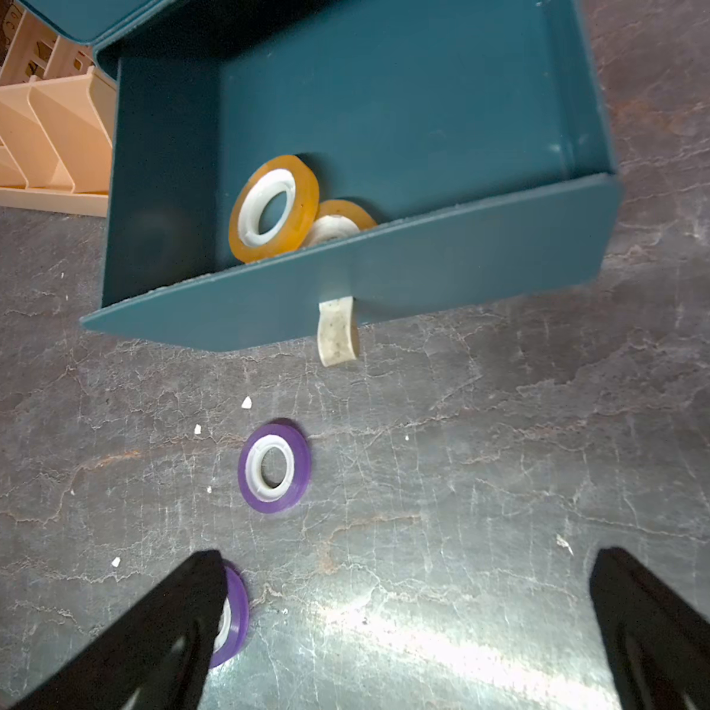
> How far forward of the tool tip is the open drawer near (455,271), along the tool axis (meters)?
0.063 meters
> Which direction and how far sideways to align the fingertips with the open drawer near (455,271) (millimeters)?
16 millimeters to the right
